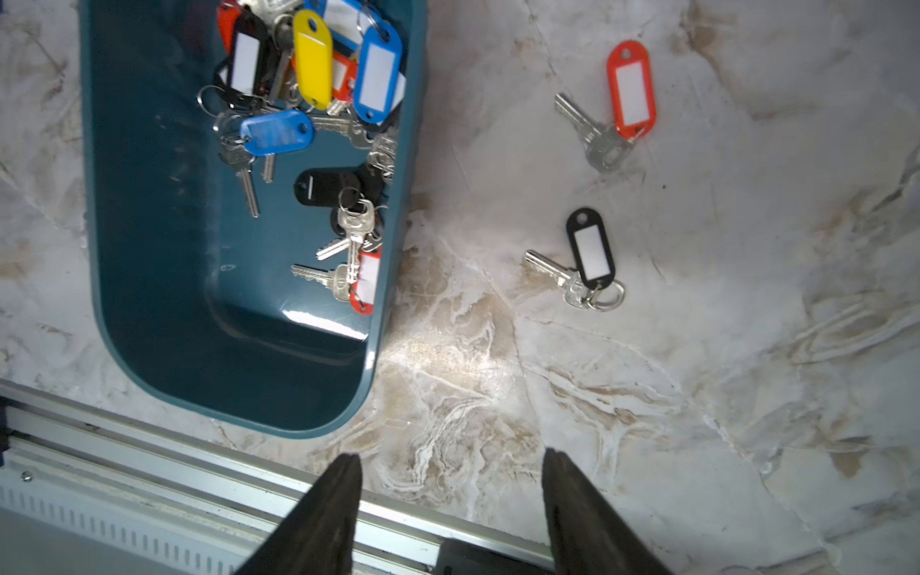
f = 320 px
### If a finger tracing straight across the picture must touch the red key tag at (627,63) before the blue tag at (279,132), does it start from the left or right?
right

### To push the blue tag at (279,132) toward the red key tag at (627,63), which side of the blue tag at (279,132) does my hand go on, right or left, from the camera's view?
left

